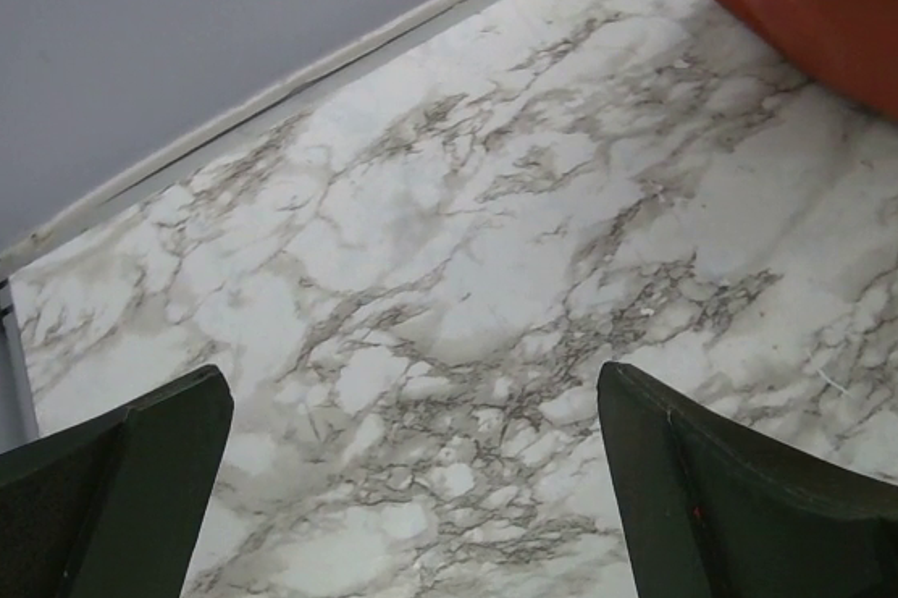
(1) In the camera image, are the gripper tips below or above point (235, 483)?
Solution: above
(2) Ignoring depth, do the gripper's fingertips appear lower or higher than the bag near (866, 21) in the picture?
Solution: lower
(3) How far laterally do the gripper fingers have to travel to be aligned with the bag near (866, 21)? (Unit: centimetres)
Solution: 27.4 cm right
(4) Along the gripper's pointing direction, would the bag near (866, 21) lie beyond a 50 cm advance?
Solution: no
